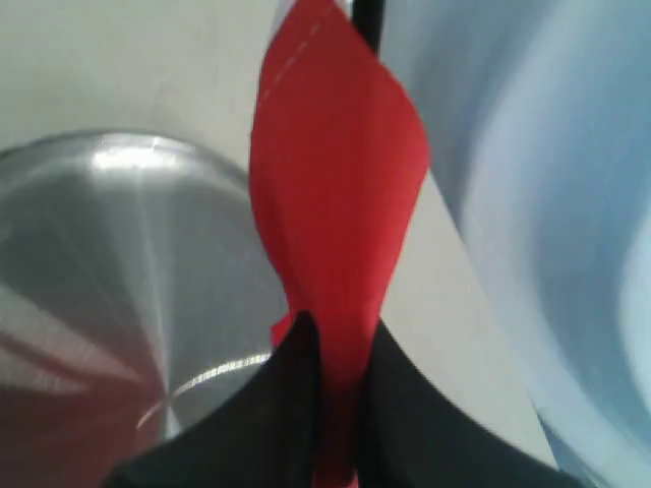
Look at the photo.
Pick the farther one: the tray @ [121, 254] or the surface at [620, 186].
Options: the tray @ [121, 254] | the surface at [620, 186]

the surface at [620, 186]

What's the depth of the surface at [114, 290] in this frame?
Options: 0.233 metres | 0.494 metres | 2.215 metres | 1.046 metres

0.233 metres

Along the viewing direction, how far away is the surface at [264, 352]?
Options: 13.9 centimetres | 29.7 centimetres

29.7 centimetres

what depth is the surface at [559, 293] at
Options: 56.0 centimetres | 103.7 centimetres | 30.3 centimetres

103.7 centimetres

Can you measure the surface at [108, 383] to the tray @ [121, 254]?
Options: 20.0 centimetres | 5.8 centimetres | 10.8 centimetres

5.8 centimetres

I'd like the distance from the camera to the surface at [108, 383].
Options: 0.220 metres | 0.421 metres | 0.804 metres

0.220 metres

